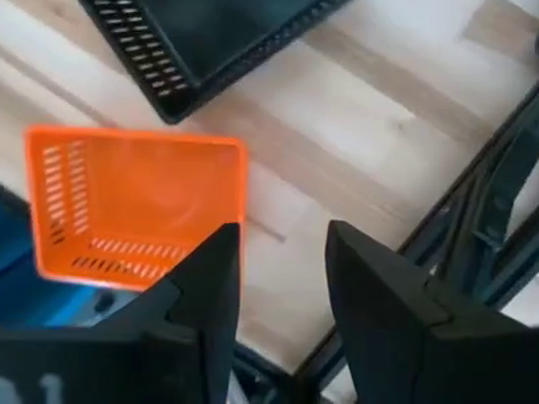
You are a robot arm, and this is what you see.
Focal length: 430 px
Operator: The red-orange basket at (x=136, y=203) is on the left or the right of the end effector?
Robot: left
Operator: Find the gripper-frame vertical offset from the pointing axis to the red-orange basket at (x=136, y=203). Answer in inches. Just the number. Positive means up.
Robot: -3.8
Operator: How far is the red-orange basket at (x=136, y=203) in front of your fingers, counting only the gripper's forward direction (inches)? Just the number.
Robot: 8.7
